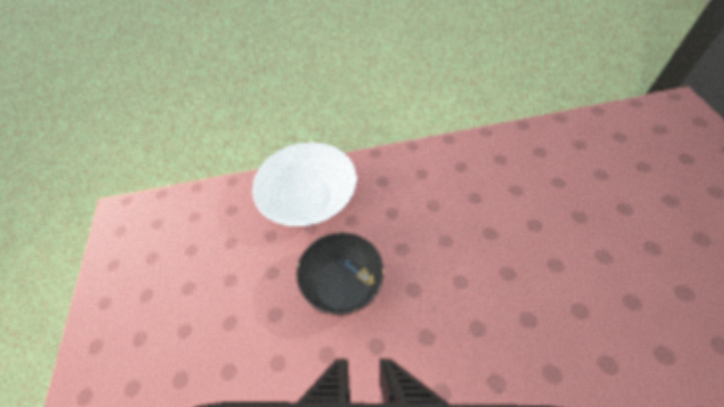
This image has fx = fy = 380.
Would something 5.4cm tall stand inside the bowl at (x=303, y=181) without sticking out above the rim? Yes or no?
No
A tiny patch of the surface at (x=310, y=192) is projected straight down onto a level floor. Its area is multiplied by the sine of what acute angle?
90°
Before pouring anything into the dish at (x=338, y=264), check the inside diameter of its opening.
9.5cm
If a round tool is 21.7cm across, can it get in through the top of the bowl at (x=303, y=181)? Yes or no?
No
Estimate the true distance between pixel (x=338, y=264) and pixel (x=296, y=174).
15.2cm
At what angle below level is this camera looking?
55°
